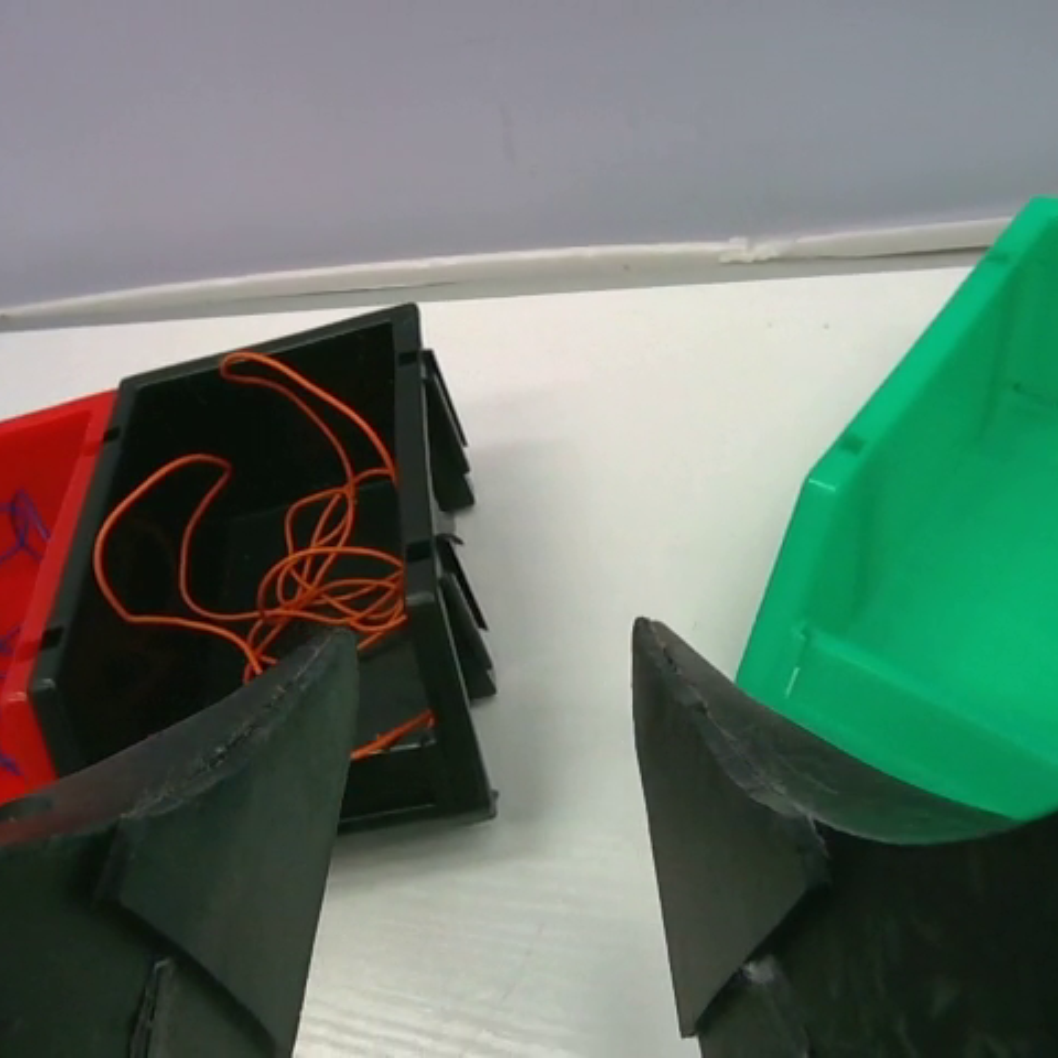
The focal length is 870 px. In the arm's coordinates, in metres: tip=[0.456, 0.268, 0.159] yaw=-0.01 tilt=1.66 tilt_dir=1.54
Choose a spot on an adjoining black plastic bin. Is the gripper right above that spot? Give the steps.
Adjoining black plastic bin: at (113, 682)
Spot straight below the gripper: (628, 932)
Offset right in the picture ≈ -0.142 m
Offset up in the picture ≈ 0.064 m
Picture right, in the arm's axes = (cos(yaw), sin(yaw)) = (cos(-0.01), sin(-0.01)) = (1.000, -0.010)
Picture up, in the arm's axes = (-sin(yaw), cos(yaw)) = (0.010, 1.000)
Move = offset right × picture right + offset up × picture up = -0.142 × (1.000, -0.010) + 0.064 × (0.010, 1.000) = (-0.141, 0.065) m
Target = tip + move = (0.456, 0.268) + (-0.141, 0.065) = (0.315, 0.333) m
Distance to move = √((-0.141)² + 0.065²) = 0.155 m
Lined up (within 0.02 m)? 0.155 ≥ 0.02, so no
